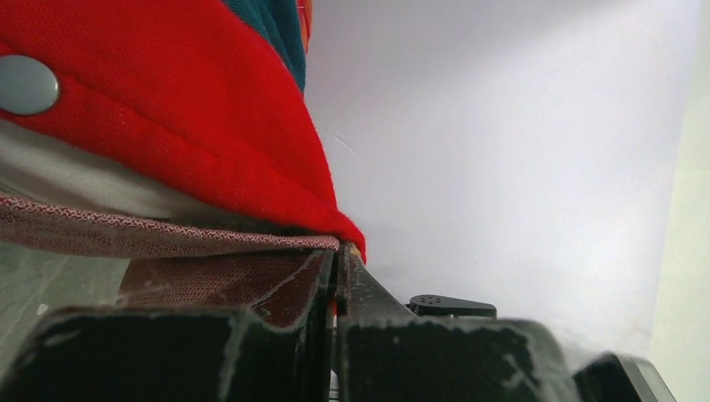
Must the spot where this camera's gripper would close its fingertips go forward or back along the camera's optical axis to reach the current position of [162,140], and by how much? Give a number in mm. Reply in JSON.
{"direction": "back", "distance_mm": 40}

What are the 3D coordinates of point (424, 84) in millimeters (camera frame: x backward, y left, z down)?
(-735, -145, -243)

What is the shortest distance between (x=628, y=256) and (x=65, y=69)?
952mm

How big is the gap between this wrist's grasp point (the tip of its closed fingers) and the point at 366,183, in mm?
621

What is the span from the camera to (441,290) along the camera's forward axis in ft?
2.57

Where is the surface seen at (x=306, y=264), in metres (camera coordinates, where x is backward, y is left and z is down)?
(-0.112, 0.015, 0.019)

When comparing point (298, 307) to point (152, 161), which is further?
point (152, 161)

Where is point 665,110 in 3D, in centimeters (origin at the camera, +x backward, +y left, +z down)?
(-71.0, -61.9, -18.5)

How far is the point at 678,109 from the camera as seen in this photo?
2.327ft

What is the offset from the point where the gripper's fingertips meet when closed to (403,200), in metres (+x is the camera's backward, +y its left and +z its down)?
(-0.613, -0.111, -0.023)

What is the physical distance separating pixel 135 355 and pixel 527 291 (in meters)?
0.87

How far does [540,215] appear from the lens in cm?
76.0

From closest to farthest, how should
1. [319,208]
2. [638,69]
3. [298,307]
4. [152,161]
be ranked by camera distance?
[298,307] < [152,161] < [319,208] < [638,69]

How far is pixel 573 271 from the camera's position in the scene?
774mm

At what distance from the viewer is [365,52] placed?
0.74 metres

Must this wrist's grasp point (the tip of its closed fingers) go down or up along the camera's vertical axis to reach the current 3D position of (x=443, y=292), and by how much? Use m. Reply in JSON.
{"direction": "down", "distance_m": 0.176}

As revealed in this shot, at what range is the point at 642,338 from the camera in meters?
0.79

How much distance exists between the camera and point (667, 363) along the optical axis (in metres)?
0.82

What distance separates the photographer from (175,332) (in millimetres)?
33

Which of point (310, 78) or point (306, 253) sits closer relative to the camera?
point (306, 253)

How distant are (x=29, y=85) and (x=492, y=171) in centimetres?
75.1

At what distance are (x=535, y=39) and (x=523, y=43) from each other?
0.02 m

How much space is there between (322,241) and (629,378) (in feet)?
0.58

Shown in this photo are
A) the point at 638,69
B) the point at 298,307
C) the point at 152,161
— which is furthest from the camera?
the point at 638,69

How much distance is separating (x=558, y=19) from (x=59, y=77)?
2.738ft

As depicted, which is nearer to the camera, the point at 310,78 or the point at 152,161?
the point at 152,161

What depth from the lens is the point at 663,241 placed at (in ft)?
2.48
